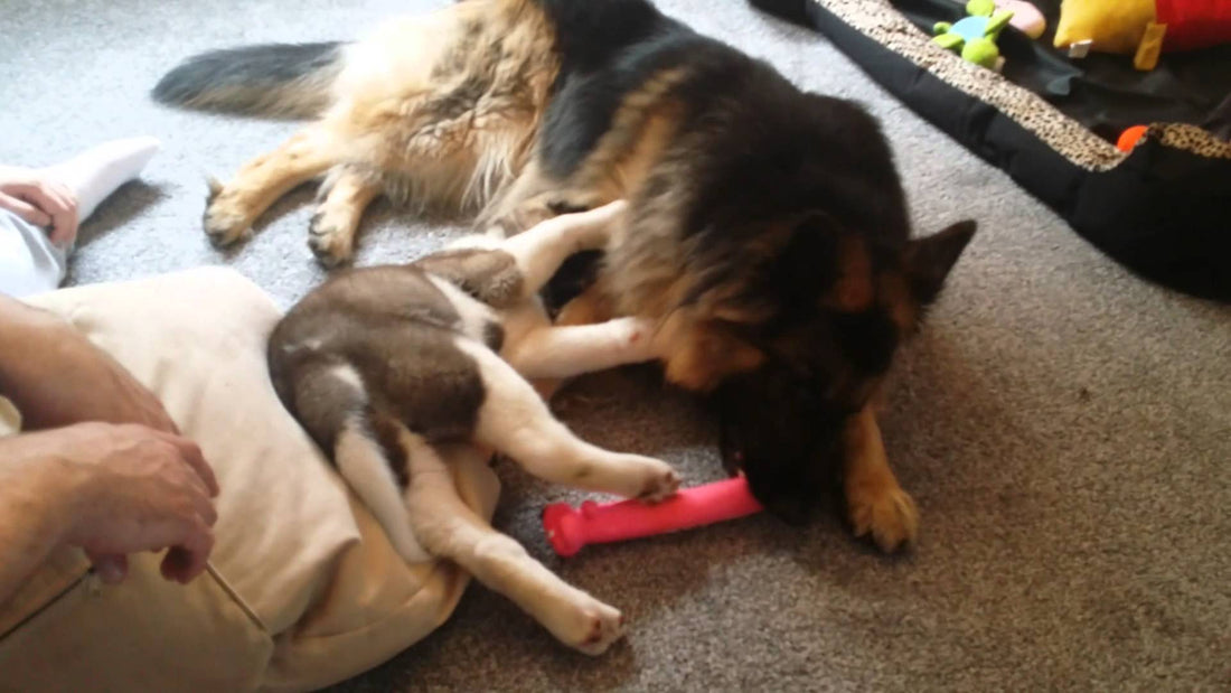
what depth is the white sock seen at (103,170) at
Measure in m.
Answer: ~1.75 m
